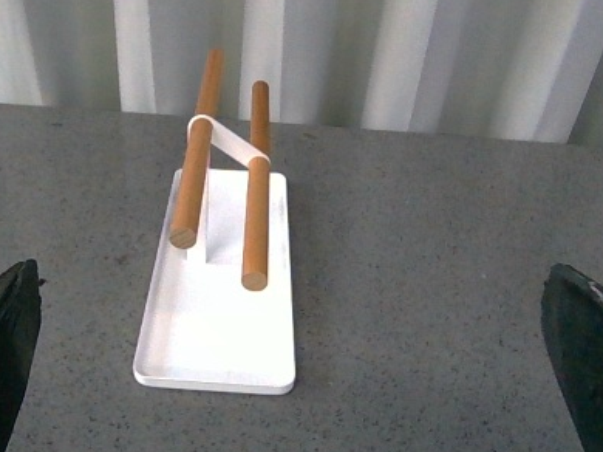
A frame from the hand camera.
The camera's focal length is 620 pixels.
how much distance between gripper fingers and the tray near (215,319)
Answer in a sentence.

The distance from the fingertips to the tray near (215,319) is 367 mm.

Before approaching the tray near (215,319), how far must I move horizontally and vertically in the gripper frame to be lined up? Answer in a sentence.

The alignment correction needed for the tray near (215,319) in gripper coordinates is 19 mm left and 261 mm down.

